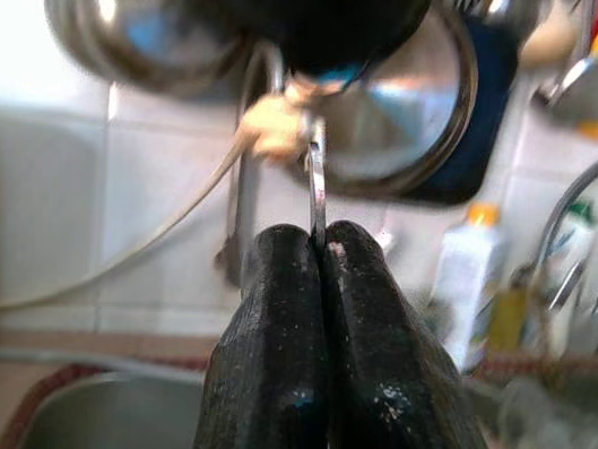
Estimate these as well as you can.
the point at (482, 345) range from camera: 25.5 in
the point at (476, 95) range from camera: 22.1 in
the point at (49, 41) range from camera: 19.4 in
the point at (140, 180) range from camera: 21.9 in
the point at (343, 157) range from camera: 21.4 in
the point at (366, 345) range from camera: 2.5 in
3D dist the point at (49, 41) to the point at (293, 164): 12.4 in
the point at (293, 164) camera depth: 22.0 in
